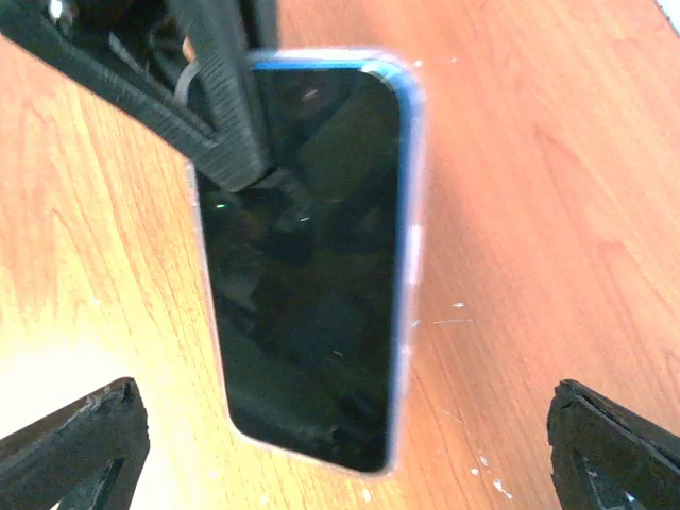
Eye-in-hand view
Operator: How far do I shift left or right to line up with the phone? (in centimetres) A rough figure will do. Number only. Positive means left.
Robot: +1
Operator: in my own camera frame should I move up or down so I'm pointing straight at the phone
Robot: up
Operator: From the fingertips, how far forward (along the gripper axis) is the phone? (in centimetres) A rough figure will do. Number only.
Robot: 5
